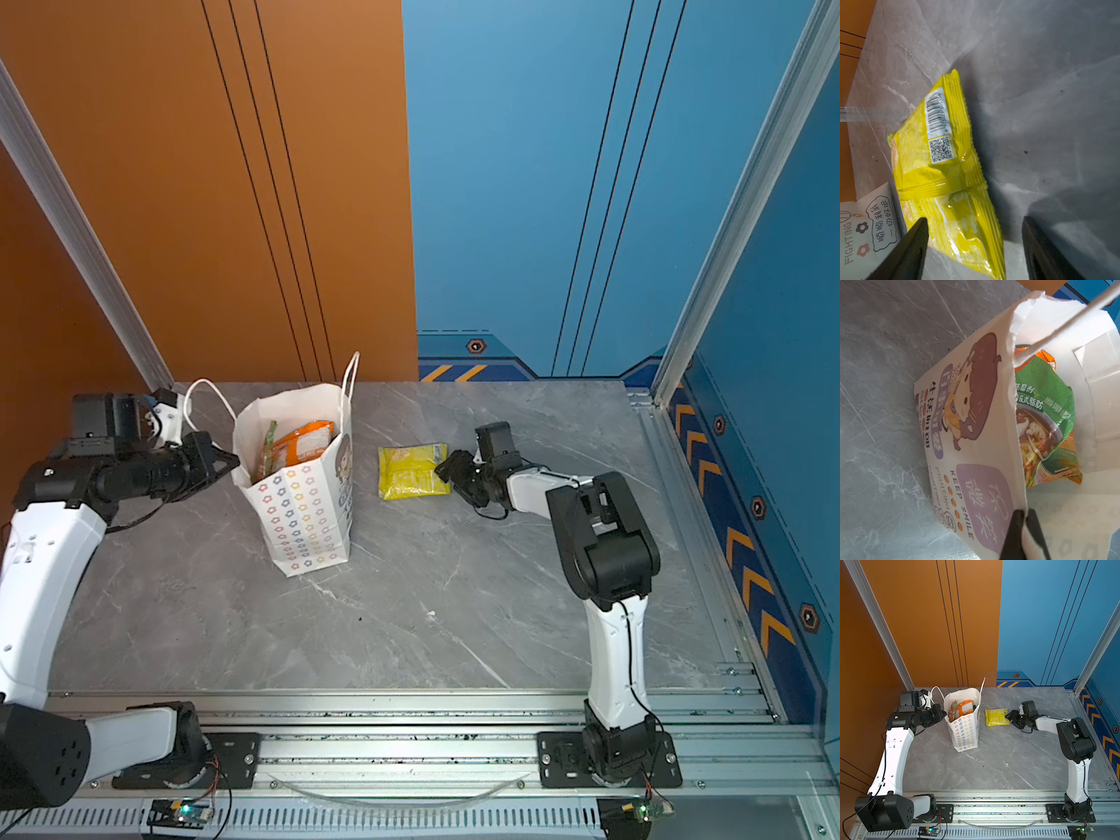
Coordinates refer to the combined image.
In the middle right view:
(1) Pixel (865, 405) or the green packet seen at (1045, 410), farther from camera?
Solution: Pixel (865, 405)
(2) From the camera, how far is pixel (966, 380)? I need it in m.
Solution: 0.151 meters
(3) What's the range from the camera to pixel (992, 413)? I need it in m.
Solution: 0.115 meters
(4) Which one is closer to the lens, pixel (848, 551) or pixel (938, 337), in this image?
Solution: Pixel (848, 551)
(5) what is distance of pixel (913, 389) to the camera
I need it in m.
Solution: 0.343 meters
